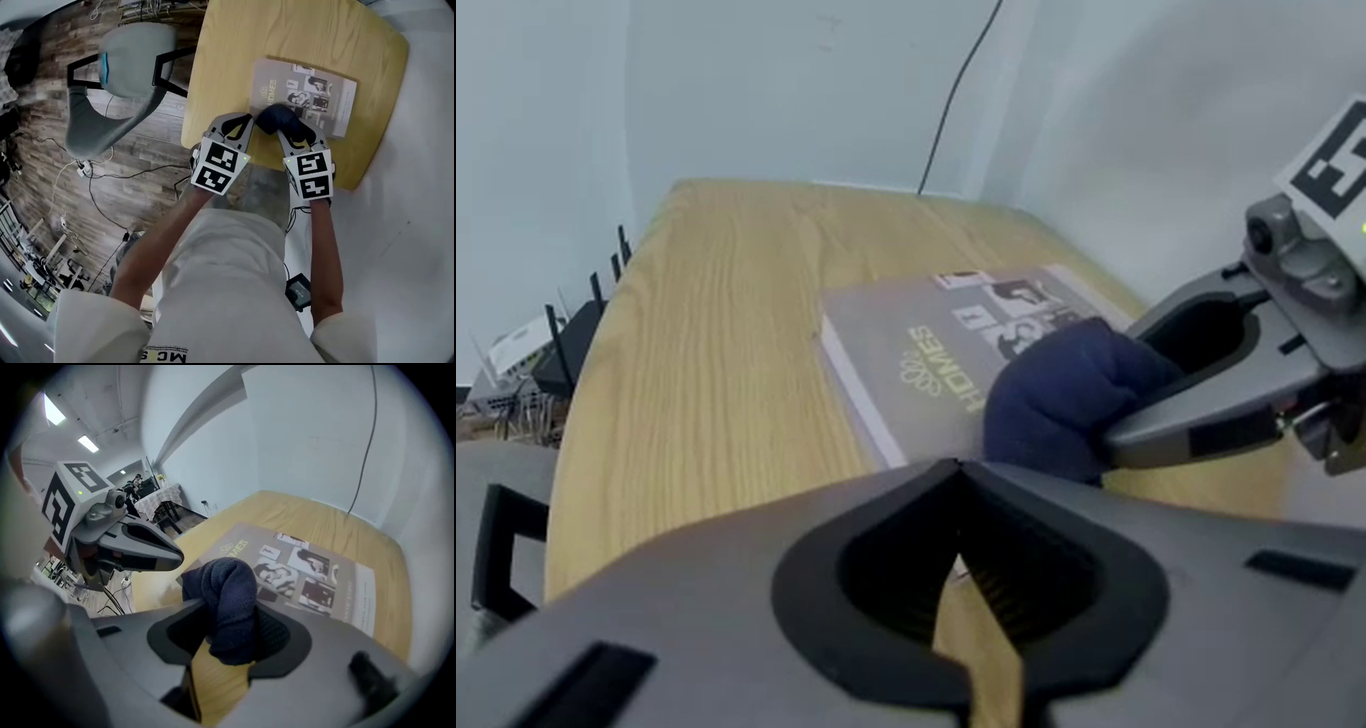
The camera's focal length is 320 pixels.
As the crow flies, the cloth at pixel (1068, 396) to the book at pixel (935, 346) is 8.4 centimeters.
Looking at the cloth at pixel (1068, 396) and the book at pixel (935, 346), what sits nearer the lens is the cloth.
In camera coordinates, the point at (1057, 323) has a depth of 24.0 centimeters.
